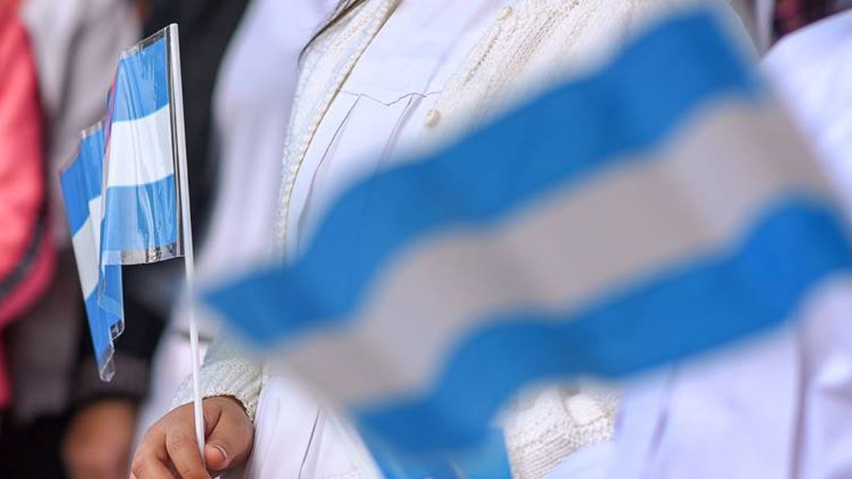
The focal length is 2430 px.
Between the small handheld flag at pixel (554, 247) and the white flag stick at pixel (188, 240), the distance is 14 inches.
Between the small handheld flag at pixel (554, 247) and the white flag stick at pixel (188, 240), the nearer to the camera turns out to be the small handheld flag.
